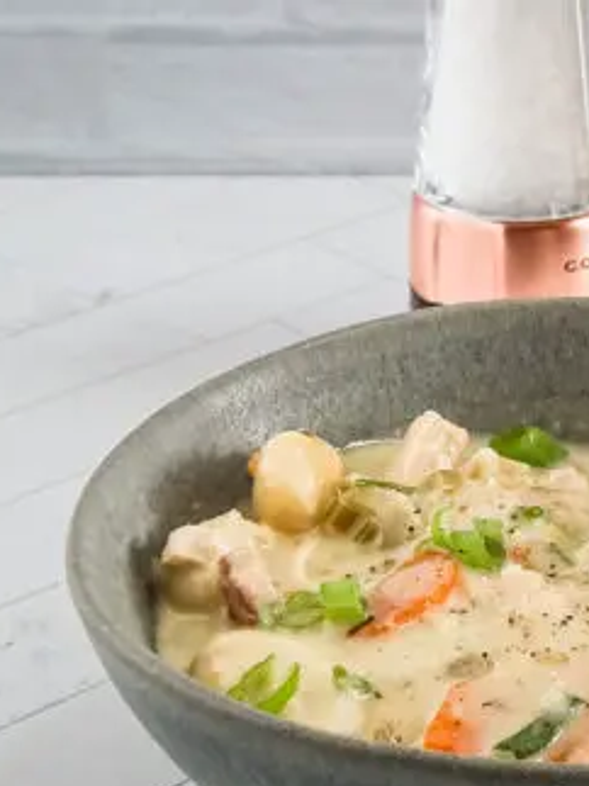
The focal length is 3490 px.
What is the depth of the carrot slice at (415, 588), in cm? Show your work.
Edges: (357, 631), (460, 567)
True size ≈ 2.5 cm
Apparent size = √((460 − 357)² + (631 − 567)²) = 121 px
Depth = focal length × true size ÷ apparent size = 3490 × 2.5 ÷ 121 = 72.1 cm
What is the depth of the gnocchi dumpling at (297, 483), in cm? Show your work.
Edges: (297, 431), (297, 534)
True size ≈ 2.2 cm
Apparent size = 534 − 431 = 103 px
Depth = focal length × true size ÷ apparent size = 3490 × 2.2 ÷ 103 = 74.5 cm
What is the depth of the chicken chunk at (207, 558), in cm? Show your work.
Edges: (156, 573), (271, 573)
True size ≈ 2.4 cm
Apparent size = 271 − 156 = 115 px
Depth = focal length × true size ÷ apparent size = 3490 × 2.4 ÷ 115 = 72.8 cm
